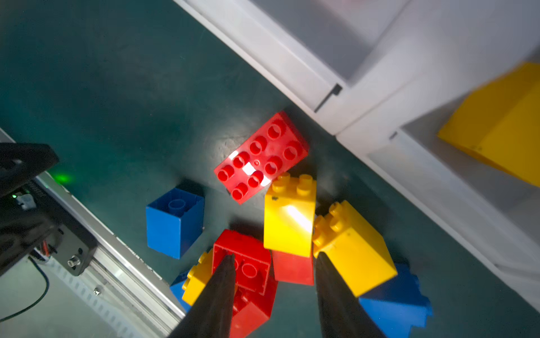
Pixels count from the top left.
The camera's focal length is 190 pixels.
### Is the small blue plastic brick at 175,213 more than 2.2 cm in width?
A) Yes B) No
A)

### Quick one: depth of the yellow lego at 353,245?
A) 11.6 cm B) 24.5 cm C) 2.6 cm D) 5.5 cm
A)

